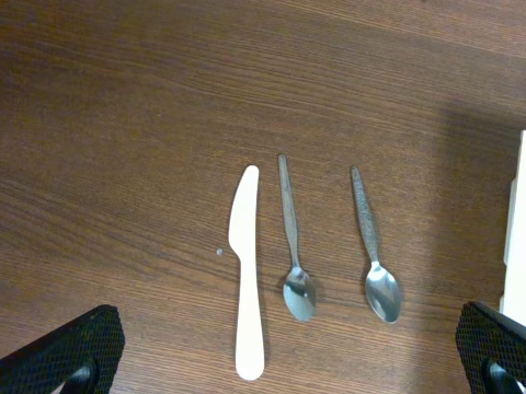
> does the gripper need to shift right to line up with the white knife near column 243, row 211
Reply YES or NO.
NO
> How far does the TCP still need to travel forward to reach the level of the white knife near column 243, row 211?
20.0 cm
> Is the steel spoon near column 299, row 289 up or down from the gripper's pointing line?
down
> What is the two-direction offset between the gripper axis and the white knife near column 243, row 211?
left: 4.2 cm; down: 7.4 cm
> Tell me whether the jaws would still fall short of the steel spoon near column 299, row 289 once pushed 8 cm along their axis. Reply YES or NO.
YES
